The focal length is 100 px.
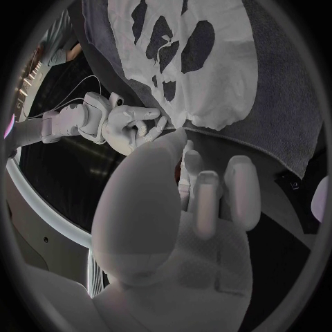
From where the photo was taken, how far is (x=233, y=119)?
0.280ft

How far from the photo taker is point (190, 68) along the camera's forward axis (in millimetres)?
78

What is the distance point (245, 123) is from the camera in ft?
0.250

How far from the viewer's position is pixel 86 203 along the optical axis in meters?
1.016

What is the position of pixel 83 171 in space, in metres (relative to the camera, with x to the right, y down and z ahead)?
(-1.014, 0.047, 0.889)

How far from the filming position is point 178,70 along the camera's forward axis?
90mm

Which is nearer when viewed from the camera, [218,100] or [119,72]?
[218,100]

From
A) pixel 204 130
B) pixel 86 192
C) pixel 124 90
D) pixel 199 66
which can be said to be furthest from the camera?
pixel 86 192

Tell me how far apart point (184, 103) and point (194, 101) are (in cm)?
2.0

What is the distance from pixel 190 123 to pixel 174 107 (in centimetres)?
3.6

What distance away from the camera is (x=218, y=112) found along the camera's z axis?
96mm

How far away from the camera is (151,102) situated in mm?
203

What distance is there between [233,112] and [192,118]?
0.231 ft

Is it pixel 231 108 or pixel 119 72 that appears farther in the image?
pixel 119 72

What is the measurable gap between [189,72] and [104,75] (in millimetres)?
381

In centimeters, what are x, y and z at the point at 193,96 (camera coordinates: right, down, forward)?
(3.4, -7.4, 10.6)

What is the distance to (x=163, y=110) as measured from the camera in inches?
7.83
